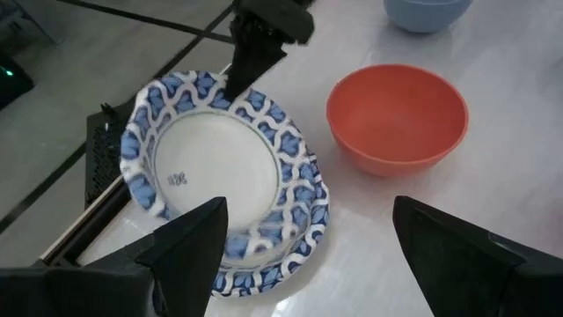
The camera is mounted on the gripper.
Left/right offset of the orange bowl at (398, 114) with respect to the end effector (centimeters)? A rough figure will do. right 14 centimeters
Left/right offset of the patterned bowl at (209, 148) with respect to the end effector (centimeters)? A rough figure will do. left 9 centimeters
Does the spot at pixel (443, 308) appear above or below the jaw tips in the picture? below
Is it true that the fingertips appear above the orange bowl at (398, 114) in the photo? no
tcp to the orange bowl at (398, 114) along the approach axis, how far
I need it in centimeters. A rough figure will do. 28 centimeters
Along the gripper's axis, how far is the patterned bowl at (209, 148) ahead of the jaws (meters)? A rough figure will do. 0.19 meters
